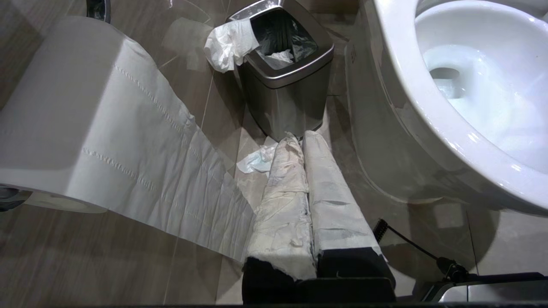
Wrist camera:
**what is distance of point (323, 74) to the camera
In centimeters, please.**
58.5 centimeters

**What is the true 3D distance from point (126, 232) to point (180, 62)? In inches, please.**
9.8 inches

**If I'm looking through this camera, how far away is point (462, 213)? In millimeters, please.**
677 millimeters

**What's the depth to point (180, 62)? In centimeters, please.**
41.1 centimeters

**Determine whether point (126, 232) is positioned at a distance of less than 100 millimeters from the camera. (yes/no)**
no

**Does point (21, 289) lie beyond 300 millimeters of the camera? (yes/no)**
no

